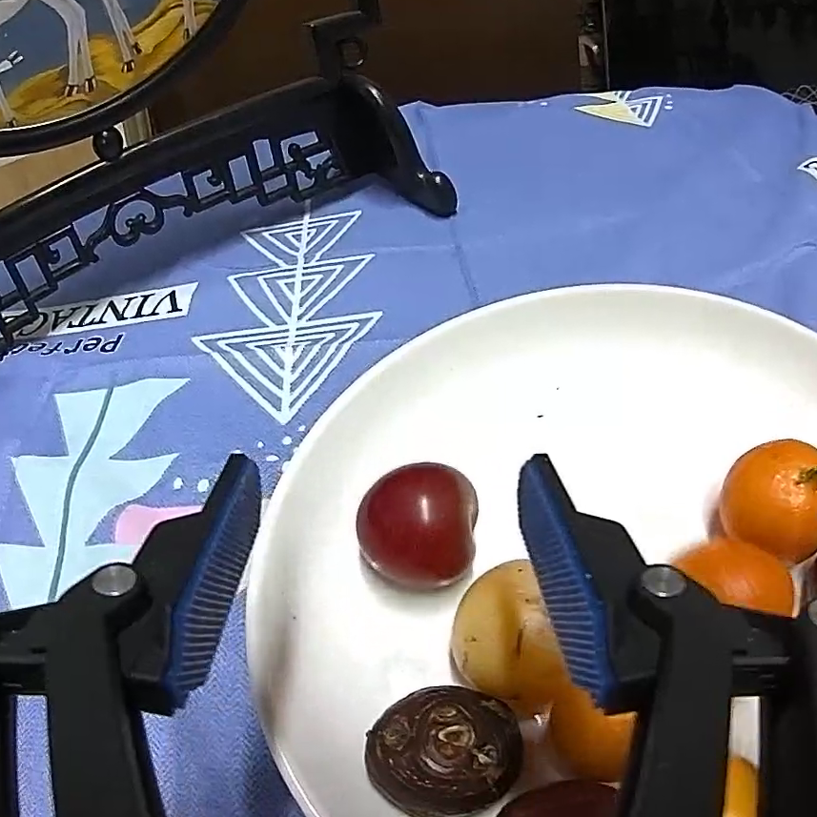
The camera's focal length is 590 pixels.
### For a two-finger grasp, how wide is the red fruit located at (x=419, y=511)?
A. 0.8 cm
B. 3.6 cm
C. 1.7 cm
B. 3.6 cm

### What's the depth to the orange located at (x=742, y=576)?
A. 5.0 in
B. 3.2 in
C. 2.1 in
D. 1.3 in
A. 5.0 in

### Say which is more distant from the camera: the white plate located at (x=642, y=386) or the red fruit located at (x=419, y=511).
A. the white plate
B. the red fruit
A. the white plate

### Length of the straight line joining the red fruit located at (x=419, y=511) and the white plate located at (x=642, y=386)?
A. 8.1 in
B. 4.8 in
B. 4.8 in

